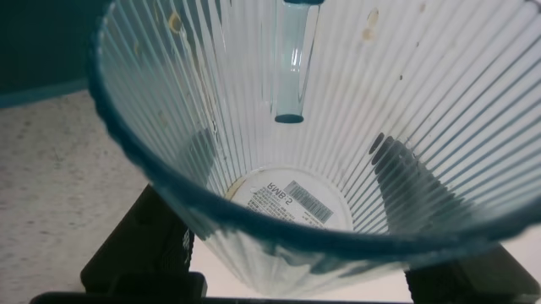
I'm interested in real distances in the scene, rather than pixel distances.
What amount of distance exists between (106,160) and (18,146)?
7.5 centimetres

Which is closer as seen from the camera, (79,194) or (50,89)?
(50,89)

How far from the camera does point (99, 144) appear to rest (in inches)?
9.08

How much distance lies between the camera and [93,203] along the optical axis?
0.247m

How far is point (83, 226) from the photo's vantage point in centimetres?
24.4

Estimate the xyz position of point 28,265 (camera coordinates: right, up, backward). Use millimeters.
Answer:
(-181, -83, -205)

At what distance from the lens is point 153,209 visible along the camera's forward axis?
82 millimetres

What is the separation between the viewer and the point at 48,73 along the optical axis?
0.102 meters

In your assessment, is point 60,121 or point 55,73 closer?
point 55,73

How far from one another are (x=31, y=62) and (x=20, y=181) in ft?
0.388

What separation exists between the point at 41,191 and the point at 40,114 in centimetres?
5.8

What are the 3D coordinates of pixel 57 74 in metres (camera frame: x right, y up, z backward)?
(-0.080, 0.031, -0.103)

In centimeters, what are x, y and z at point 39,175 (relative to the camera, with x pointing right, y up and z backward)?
(-16.0, -1.4, -18.9)

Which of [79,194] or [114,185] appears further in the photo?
[114,185]

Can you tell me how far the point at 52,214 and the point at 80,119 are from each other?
7.7 centimetres

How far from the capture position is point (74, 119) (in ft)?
0.658

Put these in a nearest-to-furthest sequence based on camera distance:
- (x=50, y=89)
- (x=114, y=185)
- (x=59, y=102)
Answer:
(x=50, y=89), (x=59, y=102), (x=114, y=185)

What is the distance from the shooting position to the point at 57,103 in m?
0.185

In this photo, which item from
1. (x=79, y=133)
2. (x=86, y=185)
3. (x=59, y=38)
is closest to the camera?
(x=59, y=38)

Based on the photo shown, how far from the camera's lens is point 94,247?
0.267m

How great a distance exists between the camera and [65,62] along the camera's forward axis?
11.1 cm

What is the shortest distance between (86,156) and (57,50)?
13.2 centimetres
